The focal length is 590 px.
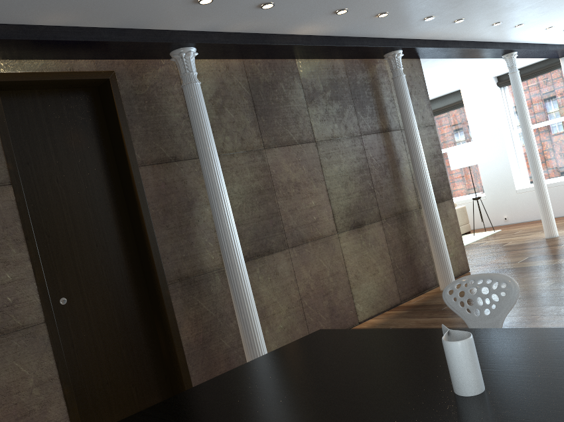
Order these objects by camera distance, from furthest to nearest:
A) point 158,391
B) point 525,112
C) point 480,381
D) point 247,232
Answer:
point 525,112, point 247,232, point 158,391, point 480,381

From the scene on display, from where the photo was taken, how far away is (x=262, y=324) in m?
5.43

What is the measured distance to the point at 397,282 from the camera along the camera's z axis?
6.75 meters

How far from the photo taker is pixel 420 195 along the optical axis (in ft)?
22.9

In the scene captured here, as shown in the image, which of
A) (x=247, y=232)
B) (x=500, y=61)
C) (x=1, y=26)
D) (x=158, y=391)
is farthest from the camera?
(x=500, y=61)

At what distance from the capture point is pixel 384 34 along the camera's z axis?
6.44 m

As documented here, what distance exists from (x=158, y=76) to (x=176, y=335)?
2210mm

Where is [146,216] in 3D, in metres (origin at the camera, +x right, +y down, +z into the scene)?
(-1.10, 0.04, 4.84)

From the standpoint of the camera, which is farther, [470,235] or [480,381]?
[470,235]

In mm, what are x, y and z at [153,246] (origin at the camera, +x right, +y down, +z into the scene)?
(-1046, 293, 4841)

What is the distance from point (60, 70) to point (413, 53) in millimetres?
4348

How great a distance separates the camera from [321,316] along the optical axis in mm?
5911

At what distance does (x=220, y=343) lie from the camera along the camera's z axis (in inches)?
201

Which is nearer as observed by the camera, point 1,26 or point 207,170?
point 1,26

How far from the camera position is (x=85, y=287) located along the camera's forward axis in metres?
4.68

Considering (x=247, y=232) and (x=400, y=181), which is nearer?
(x=247, y=232)

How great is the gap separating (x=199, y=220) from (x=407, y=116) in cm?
306

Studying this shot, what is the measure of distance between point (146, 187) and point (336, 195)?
2.22 metres

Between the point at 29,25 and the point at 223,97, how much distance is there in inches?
74.9

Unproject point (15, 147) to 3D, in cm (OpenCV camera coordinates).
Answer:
(-200, -48, 451)

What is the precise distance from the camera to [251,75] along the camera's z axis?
229 inches

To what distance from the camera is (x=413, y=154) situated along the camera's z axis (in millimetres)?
6937

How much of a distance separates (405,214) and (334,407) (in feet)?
17.5
